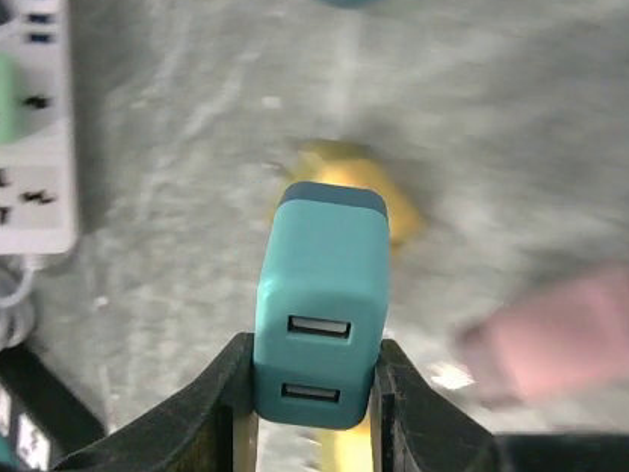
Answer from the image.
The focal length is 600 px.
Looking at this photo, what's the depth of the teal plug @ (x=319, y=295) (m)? 0.116
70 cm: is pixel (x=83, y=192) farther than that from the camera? no
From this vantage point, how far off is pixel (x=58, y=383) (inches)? 15.7
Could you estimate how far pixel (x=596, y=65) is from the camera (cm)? 17.5
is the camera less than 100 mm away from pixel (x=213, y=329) no
